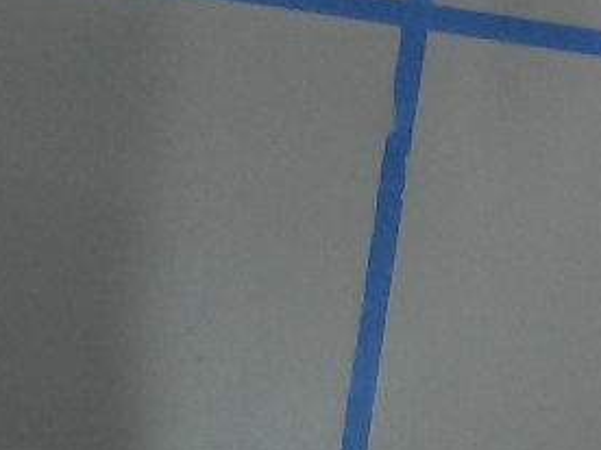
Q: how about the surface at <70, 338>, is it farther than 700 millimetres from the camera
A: no
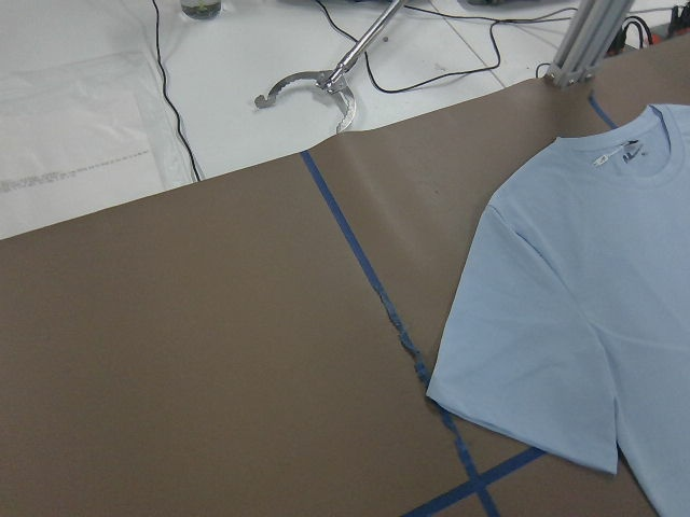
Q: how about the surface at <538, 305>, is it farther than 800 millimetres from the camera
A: no
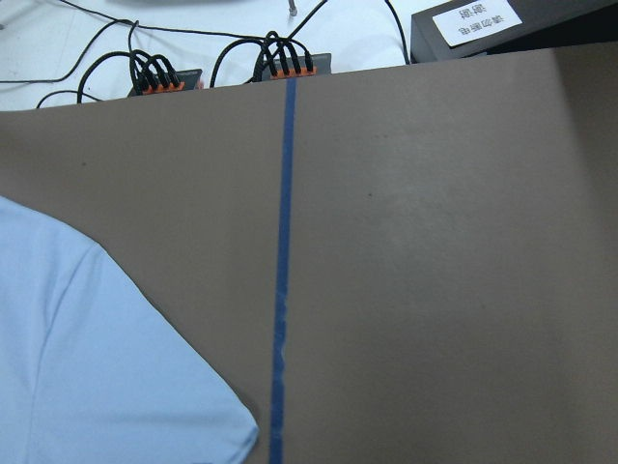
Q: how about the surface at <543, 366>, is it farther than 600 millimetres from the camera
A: no
